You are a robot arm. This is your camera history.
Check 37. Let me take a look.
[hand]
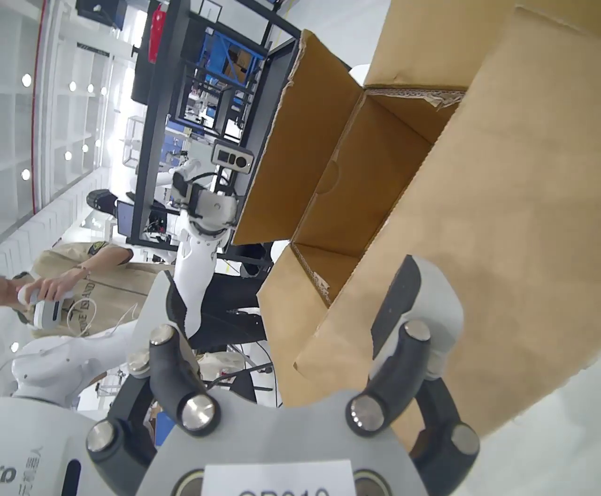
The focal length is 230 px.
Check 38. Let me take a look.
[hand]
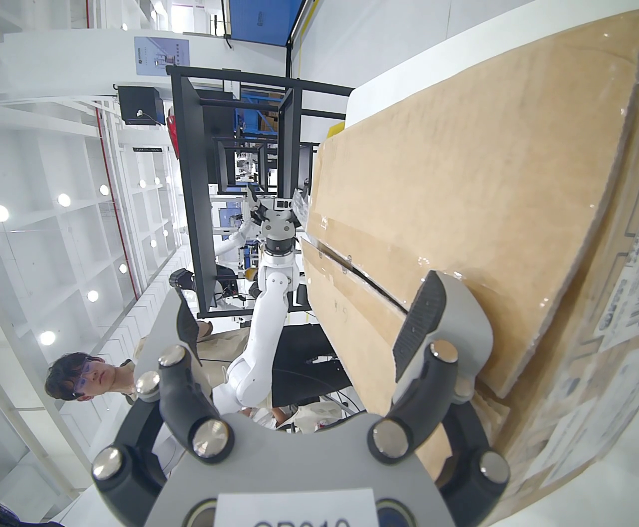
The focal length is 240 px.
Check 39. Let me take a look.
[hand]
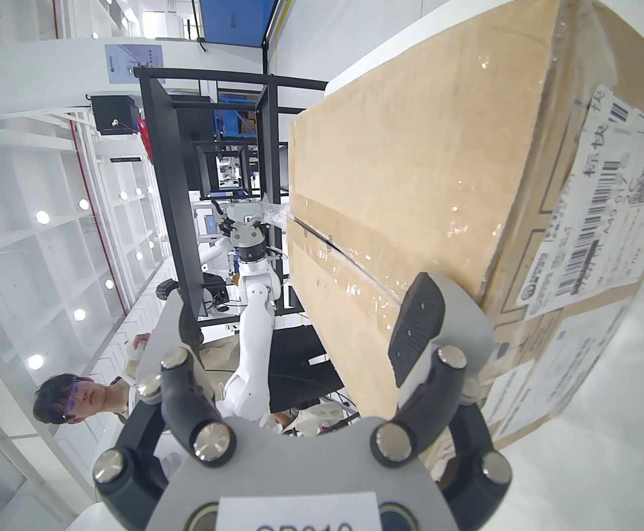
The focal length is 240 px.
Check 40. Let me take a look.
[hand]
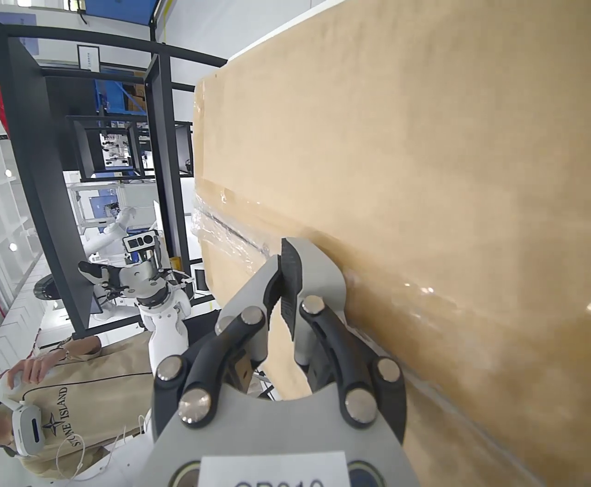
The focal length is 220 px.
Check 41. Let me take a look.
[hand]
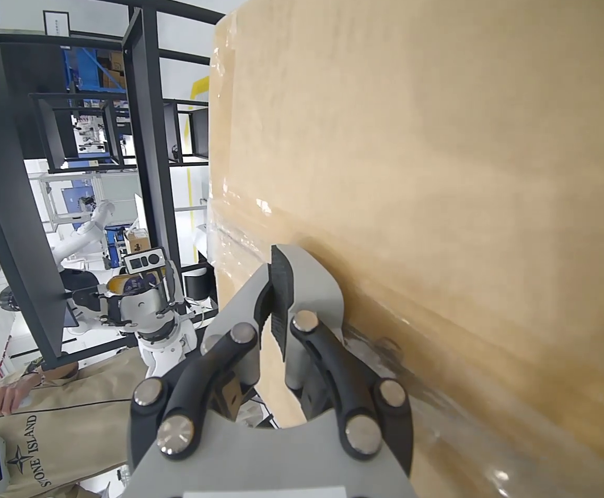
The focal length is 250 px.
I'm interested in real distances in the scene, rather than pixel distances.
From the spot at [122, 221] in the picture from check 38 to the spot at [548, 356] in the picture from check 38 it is 543.1 cm.
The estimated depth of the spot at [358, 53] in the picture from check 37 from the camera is 152.9 cm.
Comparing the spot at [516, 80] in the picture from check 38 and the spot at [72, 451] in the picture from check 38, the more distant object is the spot at [72, 451] in the picture from check 38.
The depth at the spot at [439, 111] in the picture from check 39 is 9.0 cm.
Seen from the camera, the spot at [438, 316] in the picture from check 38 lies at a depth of 8.3 cm.
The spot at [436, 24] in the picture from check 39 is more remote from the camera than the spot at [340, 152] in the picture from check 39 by 8.2 cm.
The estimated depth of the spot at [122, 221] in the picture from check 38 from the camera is 417.3 cm.
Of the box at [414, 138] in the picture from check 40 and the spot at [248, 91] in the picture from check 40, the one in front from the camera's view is the box at [414, 138] in the picture from check 40.
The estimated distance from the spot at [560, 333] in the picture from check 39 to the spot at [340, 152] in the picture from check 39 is 16.4 cm.
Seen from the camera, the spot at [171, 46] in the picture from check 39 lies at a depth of 283.7 cm.
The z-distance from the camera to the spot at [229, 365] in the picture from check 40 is 7.2 cm.
